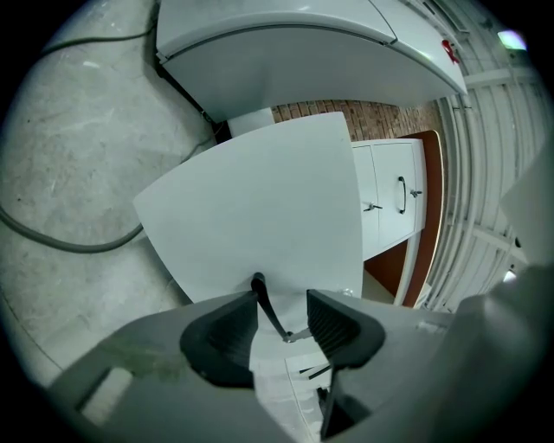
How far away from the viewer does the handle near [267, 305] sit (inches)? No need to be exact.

4 in.

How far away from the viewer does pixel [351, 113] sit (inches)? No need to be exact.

26 in.

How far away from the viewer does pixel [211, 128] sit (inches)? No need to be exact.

22 in.

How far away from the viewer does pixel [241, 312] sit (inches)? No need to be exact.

3 in.

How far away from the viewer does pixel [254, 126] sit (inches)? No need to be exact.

24 in.

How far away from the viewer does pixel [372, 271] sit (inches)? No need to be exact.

31 in.

